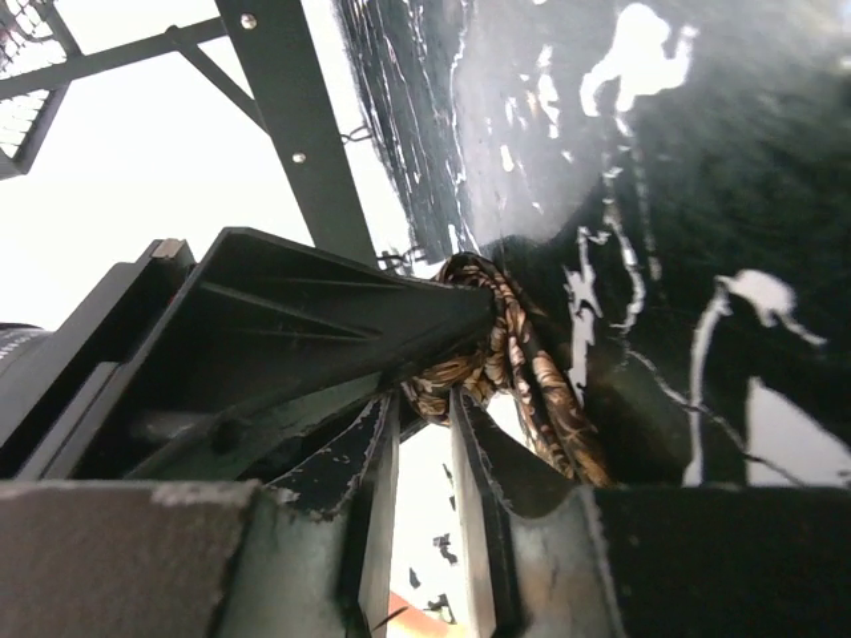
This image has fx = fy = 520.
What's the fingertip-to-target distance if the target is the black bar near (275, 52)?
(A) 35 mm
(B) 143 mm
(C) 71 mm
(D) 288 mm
(D) 288 mm
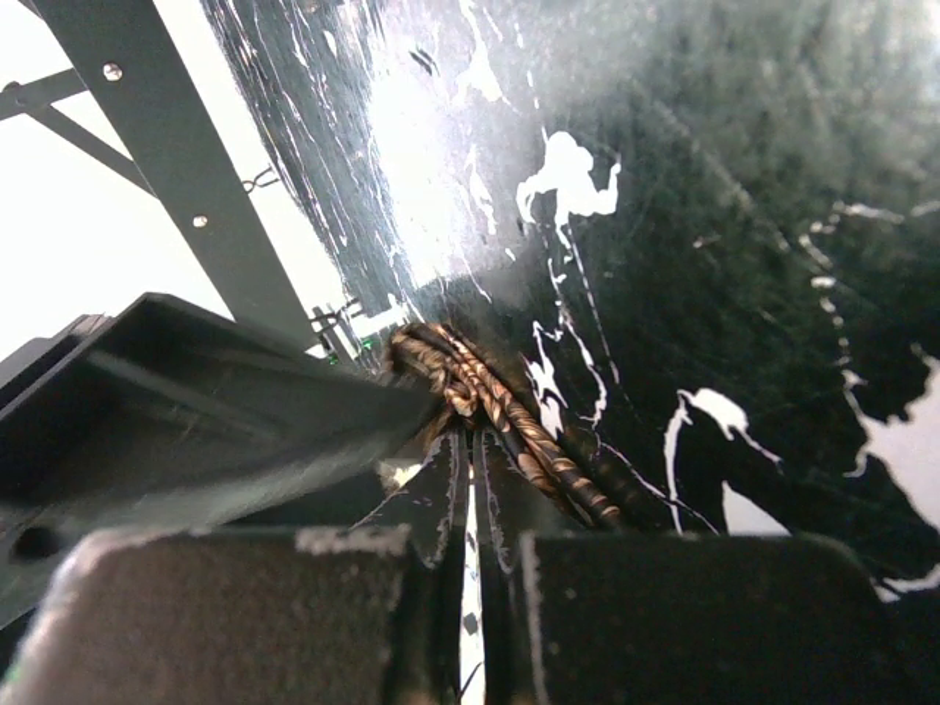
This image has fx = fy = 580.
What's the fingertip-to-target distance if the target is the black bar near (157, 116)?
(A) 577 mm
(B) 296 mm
(B) 296 mm
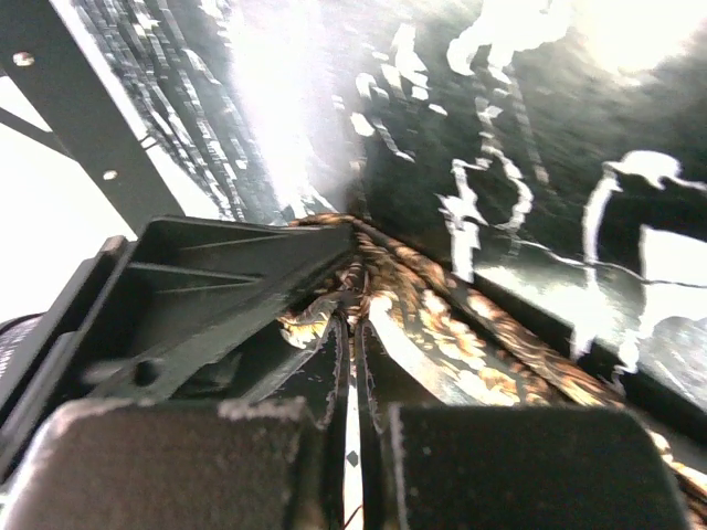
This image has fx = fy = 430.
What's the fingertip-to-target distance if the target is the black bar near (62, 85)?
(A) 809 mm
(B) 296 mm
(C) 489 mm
(B) 296 mm
